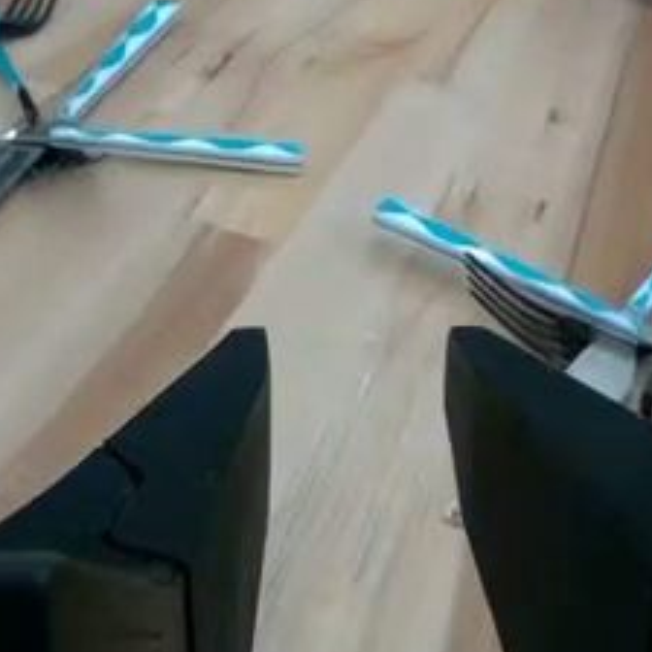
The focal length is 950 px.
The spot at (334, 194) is zero centimetres above the table.
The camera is twenty-two centimetres above the table.
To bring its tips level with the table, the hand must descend fourteen centimetres.
